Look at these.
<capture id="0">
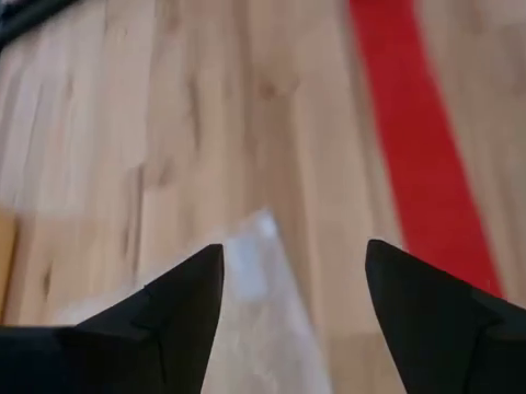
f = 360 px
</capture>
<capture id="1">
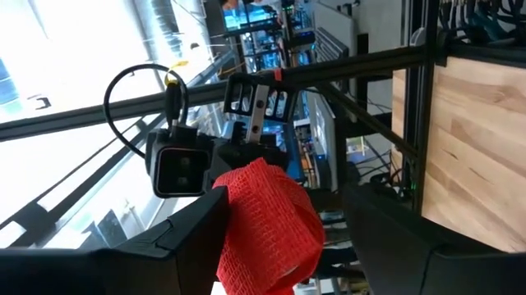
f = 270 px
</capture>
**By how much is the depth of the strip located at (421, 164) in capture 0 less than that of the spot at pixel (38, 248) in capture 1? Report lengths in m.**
0.920

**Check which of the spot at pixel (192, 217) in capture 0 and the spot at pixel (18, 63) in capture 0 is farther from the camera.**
spot at pixel (18, 63) in capture 0

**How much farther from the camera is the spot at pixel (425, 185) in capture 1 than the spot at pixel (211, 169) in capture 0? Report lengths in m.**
0.303

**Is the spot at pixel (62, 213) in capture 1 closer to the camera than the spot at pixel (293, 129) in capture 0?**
no

